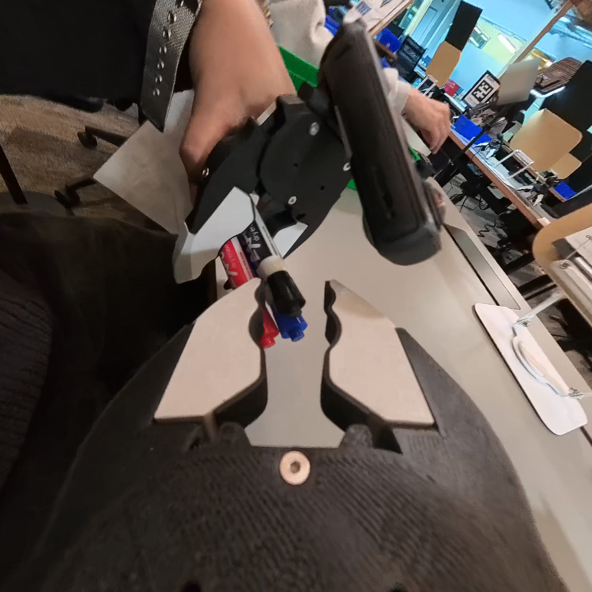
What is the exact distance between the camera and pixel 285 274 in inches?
5.98

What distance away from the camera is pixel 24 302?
15.9 centimetres

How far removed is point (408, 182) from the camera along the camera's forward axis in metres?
0.098

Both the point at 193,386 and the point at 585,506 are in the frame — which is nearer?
the point at 193,386

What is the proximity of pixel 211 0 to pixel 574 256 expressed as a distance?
0.504 meters

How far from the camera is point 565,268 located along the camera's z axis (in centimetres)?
35.0

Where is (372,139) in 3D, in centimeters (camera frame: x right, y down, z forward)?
(3.2, -6.7, 10.6)

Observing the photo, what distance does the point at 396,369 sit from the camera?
78mm

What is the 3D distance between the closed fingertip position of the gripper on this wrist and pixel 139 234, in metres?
0.263

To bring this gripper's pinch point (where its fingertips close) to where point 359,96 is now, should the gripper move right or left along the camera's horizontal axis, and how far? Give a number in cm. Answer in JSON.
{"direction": "right", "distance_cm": 2.9}

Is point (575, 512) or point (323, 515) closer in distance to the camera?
point (323, 515)

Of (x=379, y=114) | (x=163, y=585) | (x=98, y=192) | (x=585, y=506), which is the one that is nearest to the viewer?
(x=163, y=585)

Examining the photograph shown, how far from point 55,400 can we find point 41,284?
0.347 feet

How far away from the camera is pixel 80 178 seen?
91.9 cm

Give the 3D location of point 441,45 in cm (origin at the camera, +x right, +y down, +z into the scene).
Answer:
(122.4, -210.2, 208.2)

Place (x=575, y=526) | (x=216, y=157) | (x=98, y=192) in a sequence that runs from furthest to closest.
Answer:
(x=98, y=192) → (x=575, y=526) → (x=216, y=157)

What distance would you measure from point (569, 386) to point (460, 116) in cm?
260.6

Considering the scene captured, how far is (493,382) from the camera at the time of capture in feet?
1.212

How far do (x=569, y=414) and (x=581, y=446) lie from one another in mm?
46

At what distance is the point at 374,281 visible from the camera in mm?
367

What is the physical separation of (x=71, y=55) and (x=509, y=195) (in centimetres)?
208.1

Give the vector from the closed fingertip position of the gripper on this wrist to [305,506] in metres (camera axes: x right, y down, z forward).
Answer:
(0.002, 0.045, -0.101)

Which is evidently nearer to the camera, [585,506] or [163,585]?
[163,585]

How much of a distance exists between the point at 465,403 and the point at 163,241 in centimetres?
35.0

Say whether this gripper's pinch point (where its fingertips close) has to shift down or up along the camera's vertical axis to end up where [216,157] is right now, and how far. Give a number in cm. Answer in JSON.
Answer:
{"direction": "up", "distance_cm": 6.4}

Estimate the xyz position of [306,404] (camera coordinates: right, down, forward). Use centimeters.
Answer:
(0.9, 9.5, 21.9)

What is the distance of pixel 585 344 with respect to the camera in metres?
1.522
